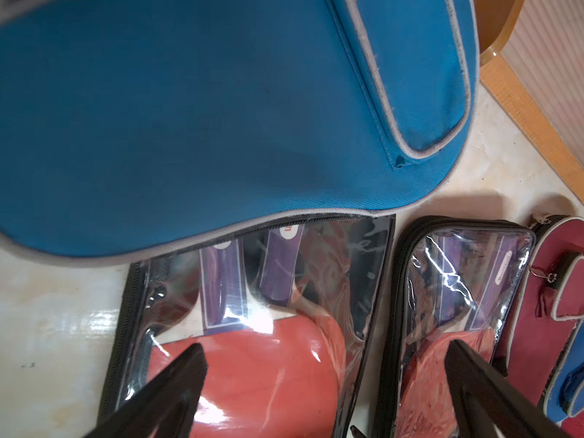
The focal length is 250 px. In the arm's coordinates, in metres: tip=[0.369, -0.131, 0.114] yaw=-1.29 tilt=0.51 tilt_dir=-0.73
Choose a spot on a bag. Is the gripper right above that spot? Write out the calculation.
Bag: at (272, 295)
Going straight down, the gripper lands at: (274, 273)
Offset right in the image: about -0.002 m
Offset up in the image: about -0.014 m
Image right, in the arm's axes = (cos(yaw), sin(yaw)) = (cos(-1.29), sin(-1.29)) = (0.277, -0.961)
Image up, in the arm's axes = (-sin(yaw), cos(yaw)) = (0.961, 0.277)
Move = offset right * image right + offset up * image up = -0.002 * (0.277, -0.961) + (-0.014) * (0.961, 0.277) = (-0.014, -0.002) m
Goal = tip + move = (0.369, -0.131) + (-0.014, -0.002) = (0.355, -0.133) m
Distance to move = sqrt((-0.014)^2 + (-0.002)^2) = 0.014 m
Lined up (within 0.02 m)? 0.014 < 0.02, so yes
